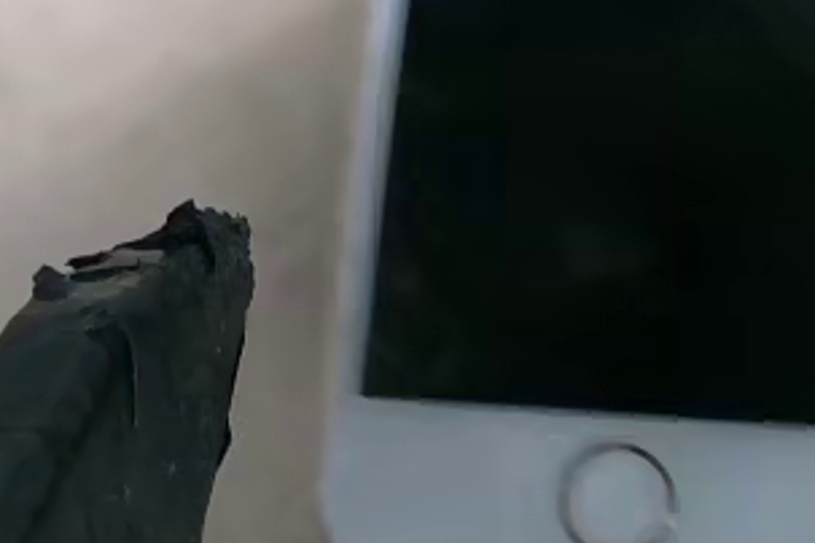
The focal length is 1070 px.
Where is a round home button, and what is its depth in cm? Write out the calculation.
Position in the image: (617, 495)
Endpoints: (560, 501), (676, 501)
Size in pixels = 676 - 560 = 116 px
Physical size ≈ 1.1 cm
Distance from the camera = focal length · physical size / size in pixels = 1070 · 1.1 / 116 = 10.1 cm
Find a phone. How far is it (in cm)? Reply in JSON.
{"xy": [633, 299], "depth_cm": 10.2}
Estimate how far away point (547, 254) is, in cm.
10.4
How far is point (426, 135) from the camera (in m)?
0.106
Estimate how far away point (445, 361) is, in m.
0.101
